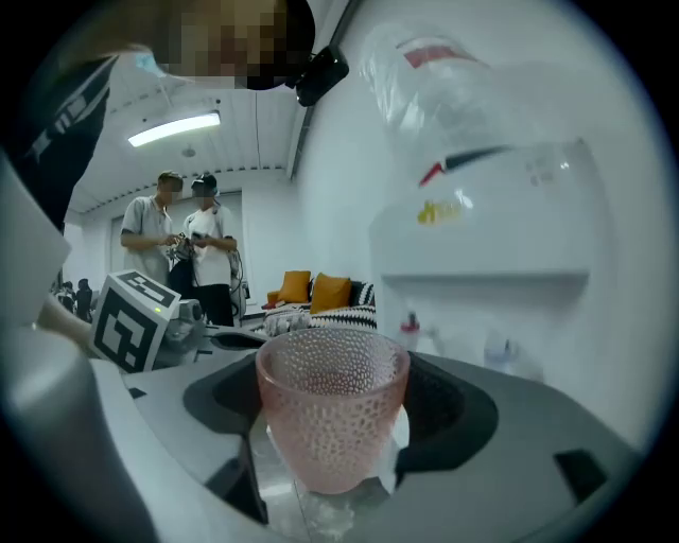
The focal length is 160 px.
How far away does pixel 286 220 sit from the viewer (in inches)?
112.47

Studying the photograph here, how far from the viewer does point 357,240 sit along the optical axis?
1005 mm

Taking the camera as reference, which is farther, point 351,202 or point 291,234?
point 291,234

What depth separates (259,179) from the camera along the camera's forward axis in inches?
107.12

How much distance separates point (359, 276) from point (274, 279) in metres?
2.172

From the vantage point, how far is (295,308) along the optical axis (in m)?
1.655

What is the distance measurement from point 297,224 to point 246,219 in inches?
38.02

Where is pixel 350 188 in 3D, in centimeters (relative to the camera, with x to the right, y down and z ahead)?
(7.6, -52.2, 99.0)

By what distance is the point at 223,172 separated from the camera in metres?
2.459

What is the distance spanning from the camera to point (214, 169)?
227.9cm

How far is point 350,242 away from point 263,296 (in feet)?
7.449

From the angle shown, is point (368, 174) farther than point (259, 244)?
No

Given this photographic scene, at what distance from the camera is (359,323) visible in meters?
0.579

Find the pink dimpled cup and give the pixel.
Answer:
(331, 387)

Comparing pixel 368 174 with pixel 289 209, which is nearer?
pixel 368 174

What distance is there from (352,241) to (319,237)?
0.758m

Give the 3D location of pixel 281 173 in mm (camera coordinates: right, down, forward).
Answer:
(-1154, -1889, 2845)

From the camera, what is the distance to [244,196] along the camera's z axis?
2647 millimetres
